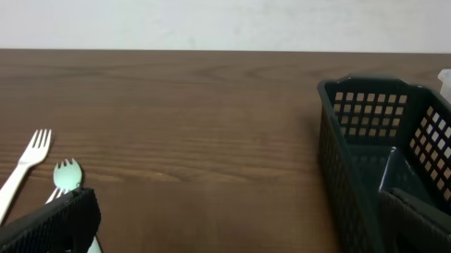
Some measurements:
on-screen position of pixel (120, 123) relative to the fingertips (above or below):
above
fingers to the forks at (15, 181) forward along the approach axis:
171 mm
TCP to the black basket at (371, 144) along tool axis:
237 mm
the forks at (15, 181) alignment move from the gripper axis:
230 mm left, 143 mm down
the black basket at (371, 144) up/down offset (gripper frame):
141 mm down
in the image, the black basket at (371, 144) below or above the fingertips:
above
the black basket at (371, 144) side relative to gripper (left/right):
right
